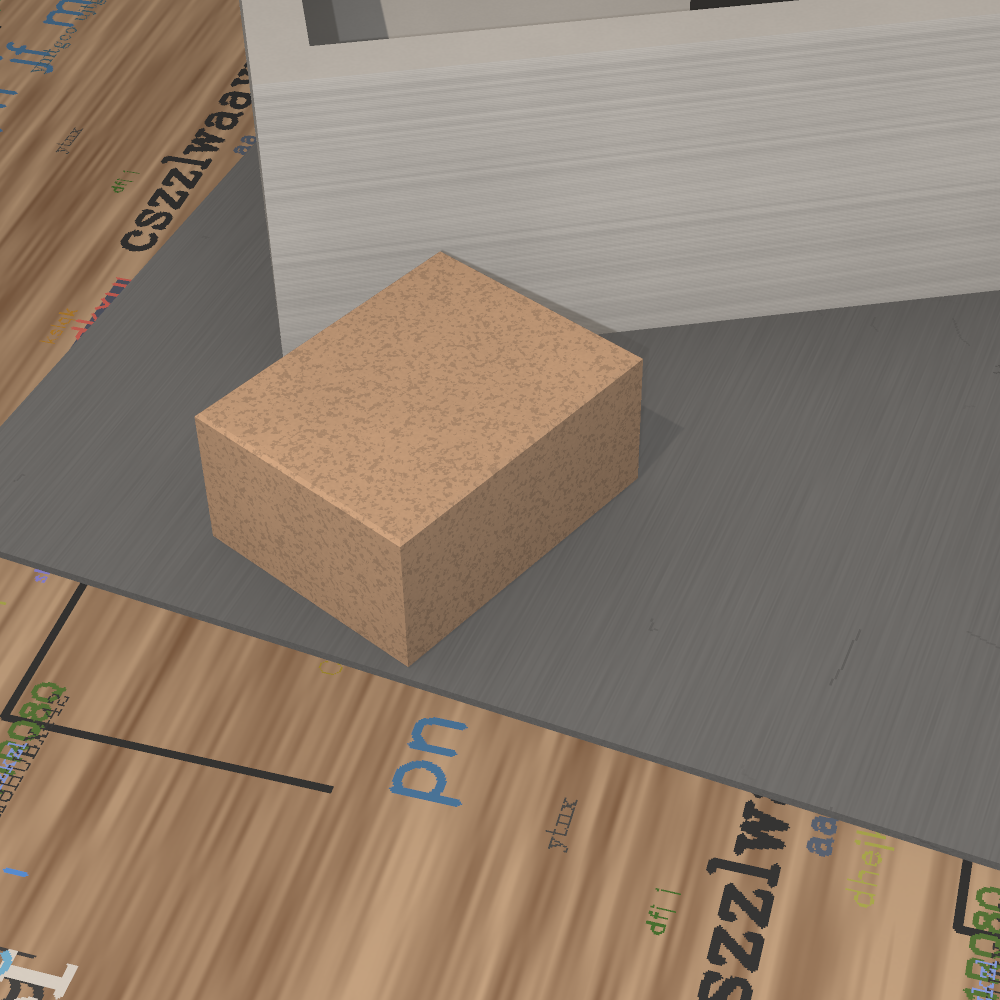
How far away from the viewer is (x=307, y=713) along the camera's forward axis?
0.393 meters

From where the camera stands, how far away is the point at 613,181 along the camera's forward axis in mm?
444

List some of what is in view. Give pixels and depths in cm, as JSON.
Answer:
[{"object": "box", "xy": [421, 452], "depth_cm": 39.2}]

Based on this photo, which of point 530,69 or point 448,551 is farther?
point 530,69

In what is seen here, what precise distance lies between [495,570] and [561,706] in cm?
3.3

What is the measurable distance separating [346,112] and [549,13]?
167mm

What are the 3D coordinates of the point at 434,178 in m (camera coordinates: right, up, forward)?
(-0.014, 0.069, 0.436)

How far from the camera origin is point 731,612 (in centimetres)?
40.8

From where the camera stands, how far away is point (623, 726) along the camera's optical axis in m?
0.387

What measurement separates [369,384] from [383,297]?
2.8cm

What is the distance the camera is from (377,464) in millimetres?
390

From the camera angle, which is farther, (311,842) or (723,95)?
(723,95)

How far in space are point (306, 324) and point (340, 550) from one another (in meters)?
0.084

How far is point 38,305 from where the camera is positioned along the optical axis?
48.7cm

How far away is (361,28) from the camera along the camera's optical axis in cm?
56.7

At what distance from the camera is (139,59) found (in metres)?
0.567

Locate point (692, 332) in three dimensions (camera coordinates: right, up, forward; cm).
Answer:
(4.5, 3.9, 47.2)

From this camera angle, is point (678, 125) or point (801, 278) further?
point (801, 278)
